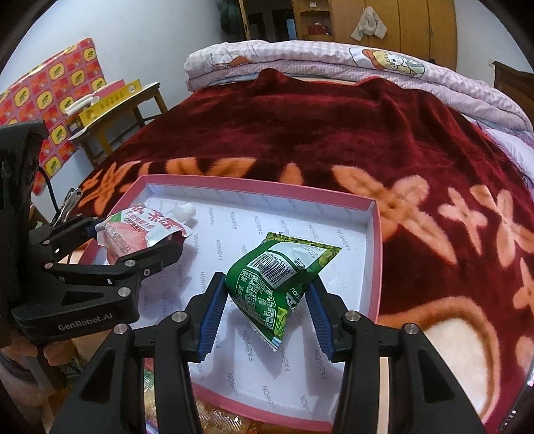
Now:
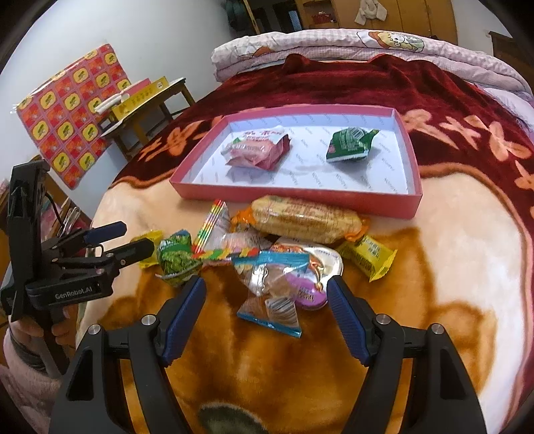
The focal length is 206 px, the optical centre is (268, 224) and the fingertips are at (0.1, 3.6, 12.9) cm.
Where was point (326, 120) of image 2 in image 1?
[264, 203]
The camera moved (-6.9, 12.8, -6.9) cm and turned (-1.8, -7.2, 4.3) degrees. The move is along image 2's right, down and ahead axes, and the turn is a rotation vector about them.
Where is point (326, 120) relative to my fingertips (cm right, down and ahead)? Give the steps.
Match in image 1: (264, 203)
Lens distortion: too large to triangulate
Depth ≈ 27.1 cm
Right of the camera ≈ 8.8 cm
Down from the camera ≈ -15.5 cm
From the fingertips = (right, down, depth) - fingertips = (8.8, -15.5, 27.1) - (0.1, 3.6, 12.9) = (8.7, -19.1, 14.2) cm
Between the fingers? no
